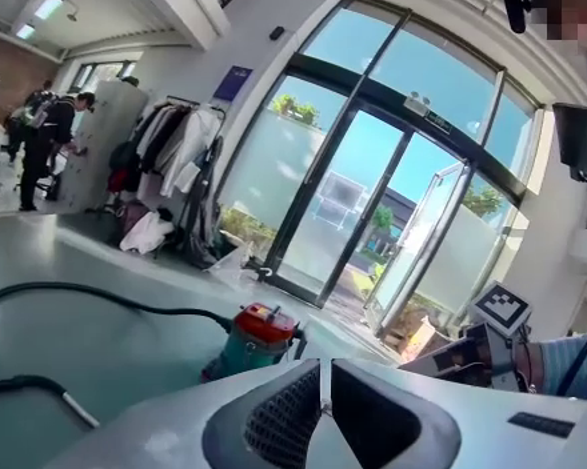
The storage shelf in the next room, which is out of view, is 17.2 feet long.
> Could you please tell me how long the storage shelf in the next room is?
17.2 feet
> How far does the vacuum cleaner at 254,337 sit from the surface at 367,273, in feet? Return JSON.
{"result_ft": 7.4}
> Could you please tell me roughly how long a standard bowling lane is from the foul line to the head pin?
A standard bowling lane is about 60 feet (18.3 metres) from the foul line to the head pin.
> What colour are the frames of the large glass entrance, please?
Black
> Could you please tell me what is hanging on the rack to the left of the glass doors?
Several clothes are hanging on the rack.
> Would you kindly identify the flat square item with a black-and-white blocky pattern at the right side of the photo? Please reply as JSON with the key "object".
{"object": "fiducial marker"}
